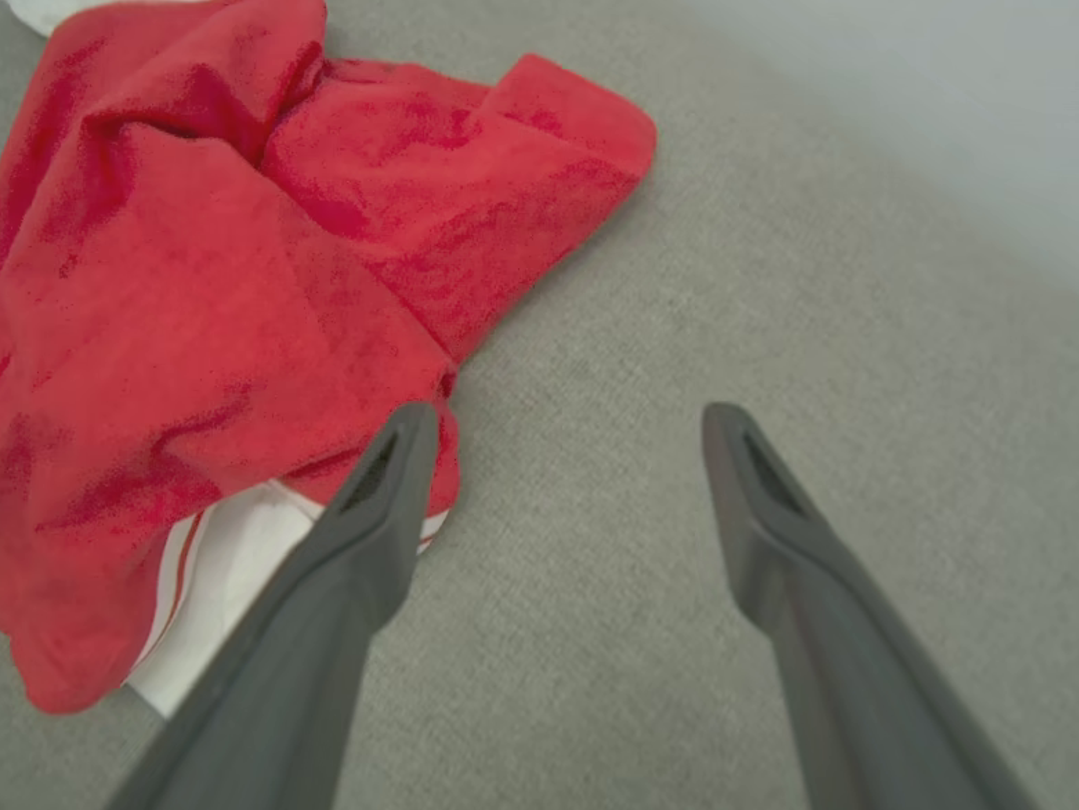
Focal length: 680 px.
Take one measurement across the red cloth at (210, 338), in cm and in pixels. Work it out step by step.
True size ≈ 27.0 cm
Edges: (19, 668), (372, 62)
Apparent size = √((372 - 19)² + (668 - 62)²) = 701 px
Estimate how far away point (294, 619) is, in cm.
7.4
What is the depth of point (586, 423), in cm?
27.2
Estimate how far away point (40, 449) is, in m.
0.192
